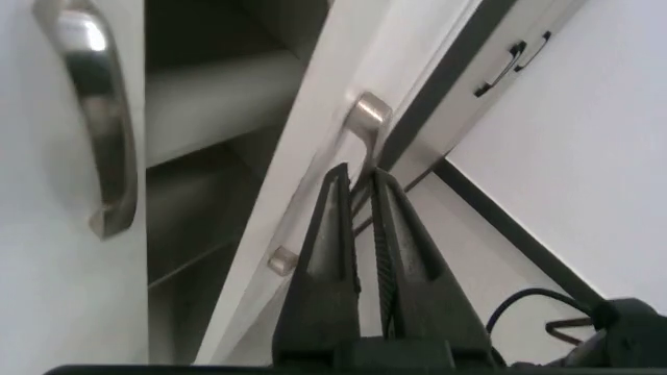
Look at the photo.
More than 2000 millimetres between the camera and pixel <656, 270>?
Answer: No
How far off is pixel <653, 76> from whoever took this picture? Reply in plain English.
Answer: Pixel <653, 76> sits 680 millimetres from the camera.
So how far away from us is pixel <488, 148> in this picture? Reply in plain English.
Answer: Pixel <488, 148> lies at roughly 942 millimetres from the camera.
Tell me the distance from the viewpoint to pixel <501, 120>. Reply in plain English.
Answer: The depth of pixel <501, 120> is 886 millimetres.
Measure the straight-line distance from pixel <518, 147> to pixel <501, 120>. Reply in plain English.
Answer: The 3D distance between pixel <518, 147> and pixel <501, 120> comes to 87 millimetres.
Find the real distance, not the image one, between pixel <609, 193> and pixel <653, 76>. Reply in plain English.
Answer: From pixel <609, 193> to pixel <653, 76> it is 270 millimetres.
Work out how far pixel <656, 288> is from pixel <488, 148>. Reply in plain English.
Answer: The straight-line distance between pixel <656, 288> and pixel <488, 148> is 530 millimetres.
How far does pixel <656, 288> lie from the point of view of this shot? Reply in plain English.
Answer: Seen from the camera, pixel <656, 288> lies at a depth of 826 millimetres.
